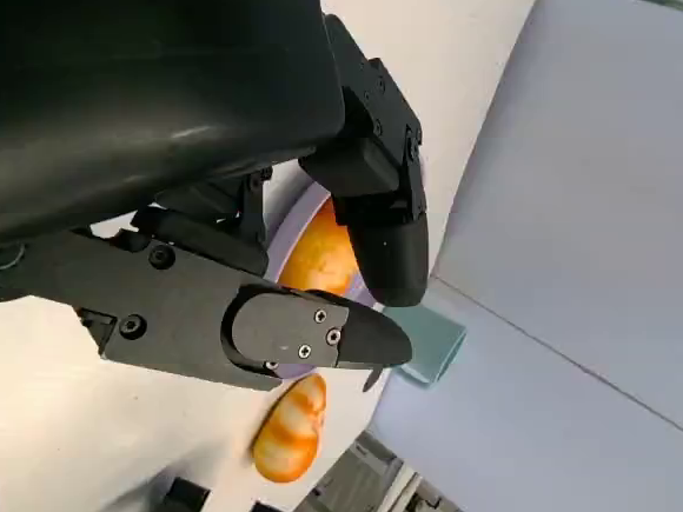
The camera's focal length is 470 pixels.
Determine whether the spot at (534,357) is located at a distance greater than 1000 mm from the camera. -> nope
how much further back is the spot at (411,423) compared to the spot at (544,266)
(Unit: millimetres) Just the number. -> 228
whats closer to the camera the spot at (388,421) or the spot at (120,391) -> spot at (120,391)
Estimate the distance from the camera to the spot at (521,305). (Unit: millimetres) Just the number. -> 566
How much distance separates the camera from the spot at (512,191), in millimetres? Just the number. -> 528
